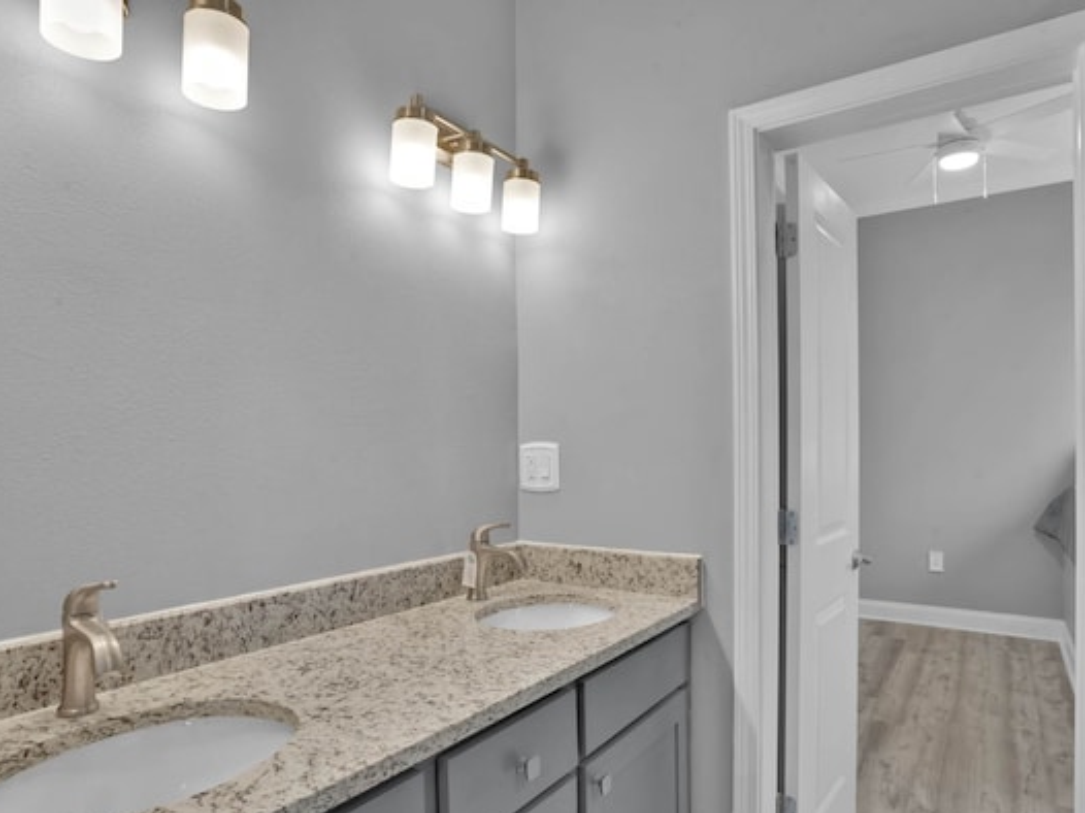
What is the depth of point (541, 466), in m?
1.97
